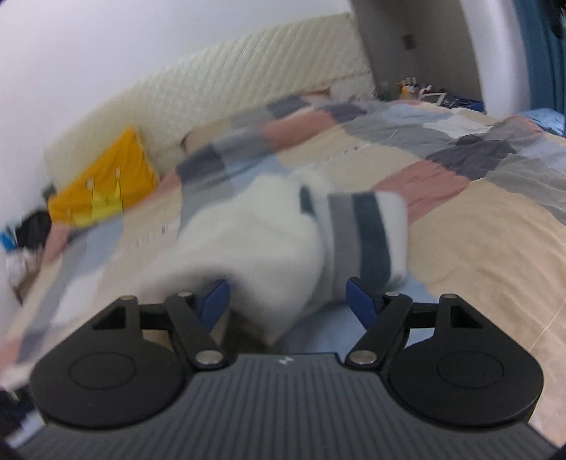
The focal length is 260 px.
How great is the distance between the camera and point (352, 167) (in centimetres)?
59.0

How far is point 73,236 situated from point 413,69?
187.4 centimetres

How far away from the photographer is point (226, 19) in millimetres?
987

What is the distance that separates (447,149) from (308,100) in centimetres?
71.4

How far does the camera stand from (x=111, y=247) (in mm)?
668

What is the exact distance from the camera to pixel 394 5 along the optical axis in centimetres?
103.4

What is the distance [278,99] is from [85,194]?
985mm

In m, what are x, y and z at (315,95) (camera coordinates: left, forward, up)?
(-0.118, 1.101, 0.563)

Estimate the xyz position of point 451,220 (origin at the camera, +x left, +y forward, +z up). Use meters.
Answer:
(-0.228, 0.323, 0.000)

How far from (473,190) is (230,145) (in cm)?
73.0

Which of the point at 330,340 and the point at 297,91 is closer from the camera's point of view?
the point at 330,340

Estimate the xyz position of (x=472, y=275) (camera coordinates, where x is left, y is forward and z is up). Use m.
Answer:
(-0.203, 0.236, -0.061)

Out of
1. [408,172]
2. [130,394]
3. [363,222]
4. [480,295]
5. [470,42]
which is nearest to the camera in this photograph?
[130,394]

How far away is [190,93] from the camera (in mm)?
1029

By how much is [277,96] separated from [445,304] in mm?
1193

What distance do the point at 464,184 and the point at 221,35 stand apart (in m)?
1.220

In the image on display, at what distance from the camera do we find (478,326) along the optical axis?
6.3 centimetres

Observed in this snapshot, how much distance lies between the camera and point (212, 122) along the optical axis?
1.082m

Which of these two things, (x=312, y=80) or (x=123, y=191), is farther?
(x=312, y=80)

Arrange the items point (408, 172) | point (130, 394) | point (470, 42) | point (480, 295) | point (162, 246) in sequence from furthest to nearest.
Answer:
point (470, 42)
point (162, 246)
point (408, 172)
point (480, 295)
point (130, 394)

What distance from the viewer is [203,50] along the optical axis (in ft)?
3.202

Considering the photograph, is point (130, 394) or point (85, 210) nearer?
point (130, 394)

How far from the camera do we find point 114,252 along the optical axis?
628 millimetres
